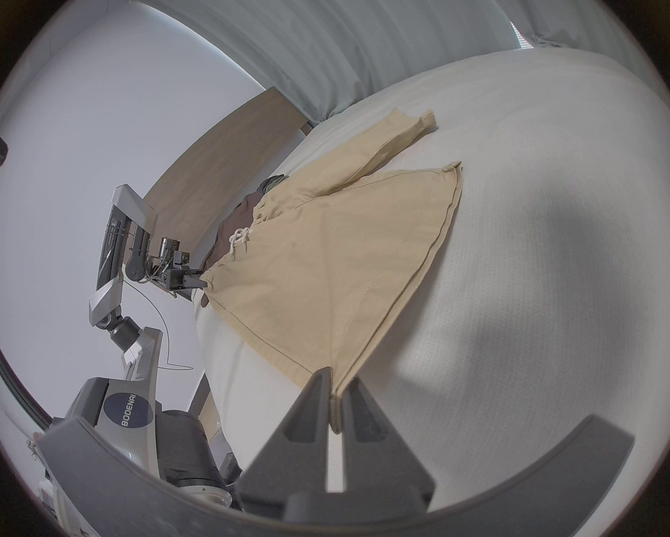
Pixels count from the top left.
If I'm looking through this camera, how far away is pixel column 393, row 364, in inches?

4.4 inches

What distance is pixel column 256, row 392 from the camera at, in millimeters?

174 millimeters

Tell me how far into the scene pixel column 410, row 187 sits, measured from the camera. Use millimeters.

175 millimeters

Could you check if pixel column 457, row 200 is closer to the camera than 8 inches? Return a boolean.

true

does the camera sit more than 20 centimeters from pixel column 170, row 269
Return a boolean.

true

